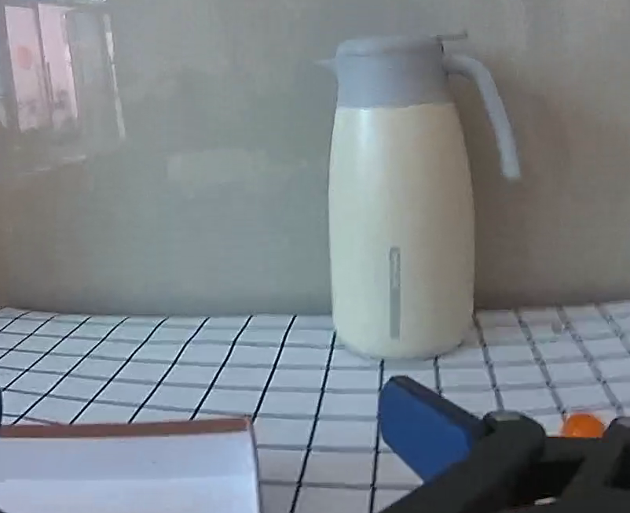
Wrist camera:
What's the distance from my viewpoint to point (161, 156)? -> The depth is 60.5 centimeters.
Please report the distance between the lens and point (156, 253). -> Somewhere near 63.4 centimeters.
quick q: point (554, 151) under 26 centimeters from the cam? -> No
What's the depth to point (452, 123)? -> Estimated at 47.1 centimeters.
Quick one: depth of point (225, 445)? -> Depth: 34.6 centimeters.
